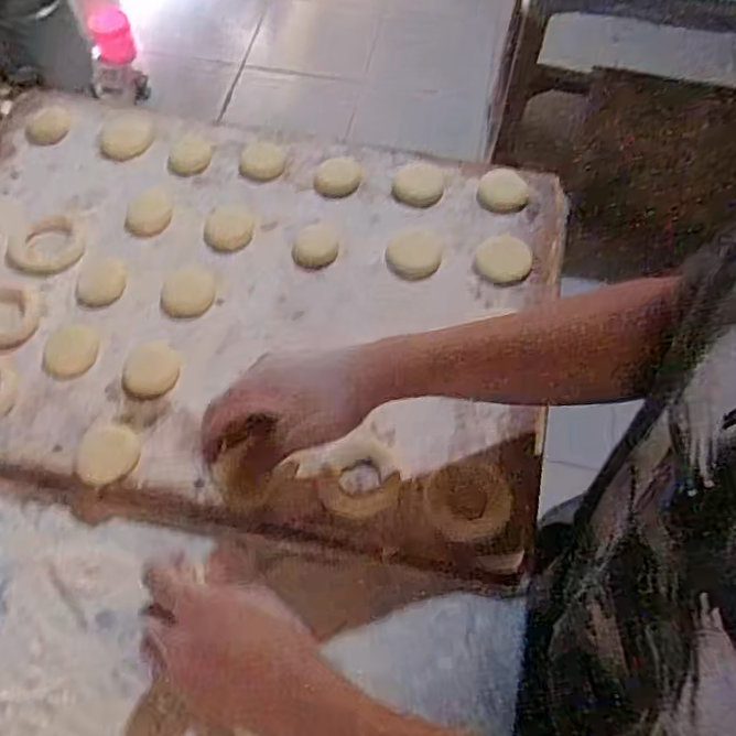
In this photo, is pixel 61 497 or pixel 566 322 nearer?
pixel 566 322

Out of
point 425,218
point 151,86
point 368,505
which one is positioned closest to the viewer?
point 368,505

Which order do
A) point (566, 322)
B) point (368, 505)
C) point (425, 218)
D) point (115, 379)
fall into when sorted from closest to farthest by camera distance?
point (566, 322) → point (368, 505) → point (115, 379) → point (425, 218)

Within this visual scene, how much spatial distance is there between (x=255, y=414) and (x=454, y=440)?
20.0cm

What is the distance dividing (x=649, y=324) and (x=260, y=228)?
0.383m

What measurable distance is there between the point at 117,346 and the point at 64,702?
0.285m

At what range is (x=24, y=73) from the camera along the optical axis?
1948mm

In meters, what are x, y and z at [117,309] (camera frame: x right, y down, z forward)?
(-0.231, -0.054, 0.639)

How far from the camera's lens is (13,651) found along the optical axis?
51.5cm

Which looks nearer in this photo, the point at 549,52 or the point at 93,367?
the point at 93,367

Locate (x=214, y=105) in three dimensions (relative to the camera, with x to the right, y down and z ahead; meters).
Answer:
(-0.523, -0.895, 2.364)

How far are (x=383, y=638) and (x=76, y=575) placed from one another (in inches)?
9.60

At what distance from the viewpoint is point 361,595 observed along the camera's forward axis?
54.1cm

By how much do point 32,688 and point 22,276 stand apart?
36.0cm

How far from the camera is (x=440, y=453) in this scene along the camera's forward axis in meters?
0.609

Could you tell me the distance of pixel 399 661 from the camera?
514 mm

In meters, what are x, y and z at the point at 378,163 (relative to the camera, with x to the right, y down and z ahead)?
(0.011, -0.218, 0.740)

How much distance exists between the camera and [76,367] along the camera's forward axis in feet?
1.988

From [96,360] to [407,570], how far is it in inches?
12.71

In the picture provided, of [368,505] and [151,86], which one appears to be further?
[151,86]

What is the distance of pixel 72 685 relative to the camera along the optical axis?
0.501 m

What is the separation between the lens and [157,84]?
7.365ft

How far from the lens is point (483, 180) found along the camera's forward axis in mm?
730
